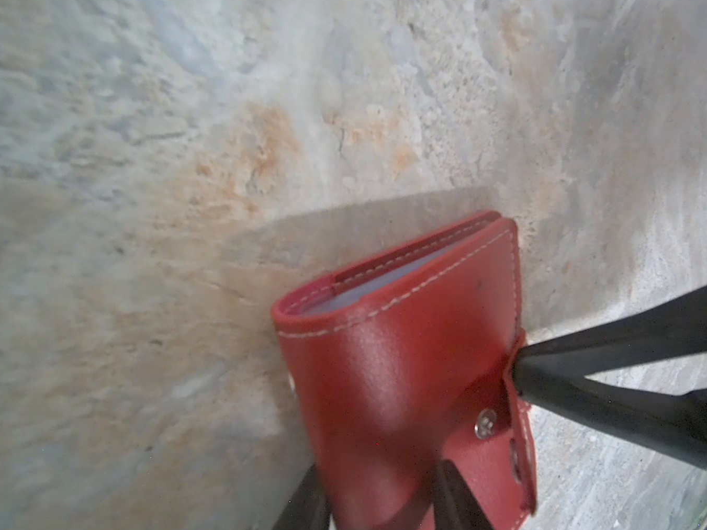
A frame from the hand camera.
How does the arm need to move the fingertips, in the gripper frame, to reach the red leather-like bifold card holder at pixel <400, 365>?
1: right: 0.5 cm, up: 3.2 cm, forward: 0.4 cm
2: right: 0.5 cm, down: 3.2 cm, forward: 0.4 cm
Answer: 1
